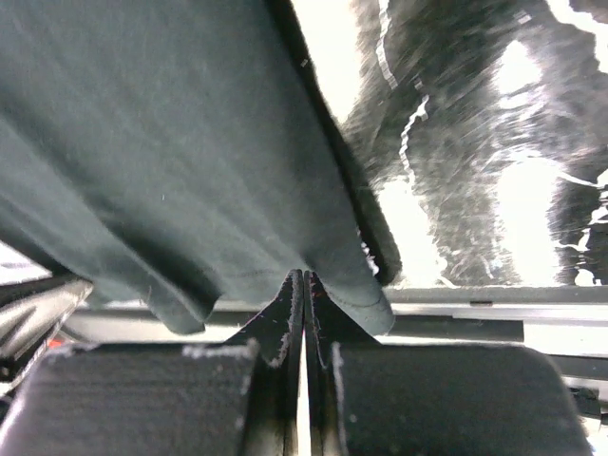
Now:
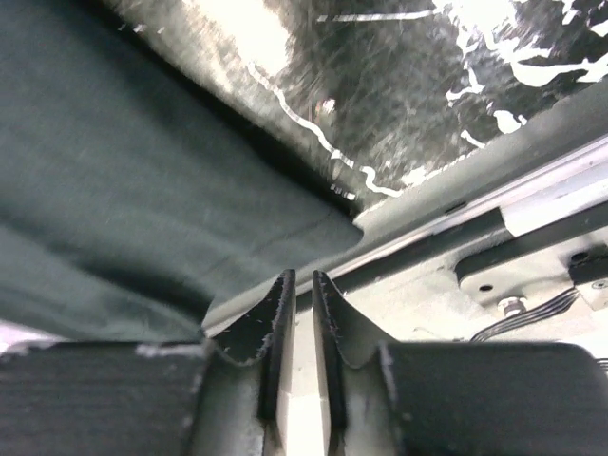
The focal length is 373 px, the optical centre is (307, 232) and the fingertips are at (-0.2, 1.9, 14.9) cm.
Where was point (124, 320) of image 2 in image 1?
[122, 282]
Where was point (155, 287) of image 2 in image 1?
[173, 267]
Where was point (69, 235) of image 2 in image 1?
[114, 193]
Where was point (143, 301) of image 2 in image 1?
[153, 273]
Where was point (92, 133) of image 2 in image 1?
[208, 133]
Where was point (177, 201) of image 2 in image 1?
[248, 214]
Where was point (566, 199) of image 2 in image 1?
[587, 344]
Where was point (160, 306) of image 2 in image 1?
[170, 285]
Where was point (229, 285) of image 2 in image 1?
[251, 293]
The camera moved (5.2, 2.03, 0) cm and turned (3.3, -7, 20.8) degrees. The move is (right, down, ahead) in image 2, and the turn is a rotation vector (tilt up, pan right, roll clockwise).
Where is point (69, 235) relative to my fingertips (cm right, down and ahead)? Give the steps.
Same point in image 1: (114, 193)
Lens distortion: small
Without the rotation = (114, 193) rotated by (-3.3, 7, -20.8) degrees = (170, 275)
Shift in x = 170 - 69 = 101 px
Pixels from centre = 170 - 307 = -137 px
Depth = (focal length · move right - pixels from centre · move ahead) / shift = (373 · 5.2 - (-137) · 0) / 101 = (1939.6 - 0) / 101 = 1939.6 / 101 = 19.2 cm
Right of the camera ≈ -12.4 cm
Down from the camera ≈ 0.2 cm
From the fingertips = (right, down, depth) - fingertips = (-12.4, 0.2, 19.2) - (-0.2, 1.9, 14.9) = (-12.2, -1.7, 4.3) cm
Between the fingers? no
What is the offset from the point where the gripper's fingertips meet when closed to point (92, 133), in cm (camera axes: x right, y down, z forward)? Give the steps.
Same point in image 1: (208, 133)
Lens distortion: small
Without the rotation = (208, 133) rotated by (-3.3, 7, -20.8) degrees = (232, 190)
Shift in x = 232 - 92 = 140 px
Pixels from centre = 232 - 307 = -75 px
Depth = (focal length · move right - pixels from centre · move ahead) / shift = (373 · 5.2 - (-75) · 0) / 140 = (1939.6 - 0) / 140 = 1939.6 / 140 = 13.9 cm
Right of the camera = (x - centre x) · depth / focal length = (92 - 307) · 13.9 / 373 = -8.0 cm
Down from the camera = (y - centre y) · depth / focal length = (133 - 232) · 13.9 / 373 = -3.7 cm
From the fingertips = (right, down, depth) - fingertips = (-8.0, -3.7, 13.9) - (-0.2, 1.9, 14.9) = (-7.8, -5.6, -1.0) cm
Between the fingers? no
